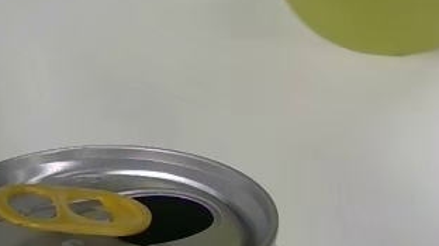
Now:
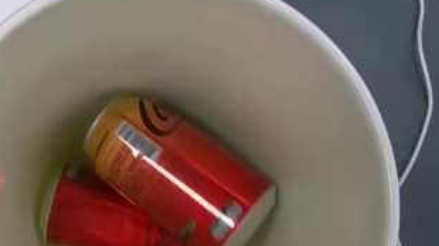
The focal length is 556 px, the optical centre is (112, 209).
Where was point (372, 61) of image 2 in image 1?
out of view
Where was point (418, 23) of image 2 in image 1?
out of view
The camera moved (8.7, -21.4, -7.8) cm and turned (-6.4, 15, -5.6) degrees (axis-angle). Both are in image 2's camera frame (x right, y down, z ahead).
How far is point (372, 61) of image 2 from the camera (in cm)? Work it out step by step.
Match in image 1: out of view, so can't triangulate
Depth ≈ 119.2 cm
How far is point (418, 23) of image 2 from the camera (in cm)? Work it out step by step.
Match in image 1: out of view, so can't triangulate
Depth ≈ 118.4 cm
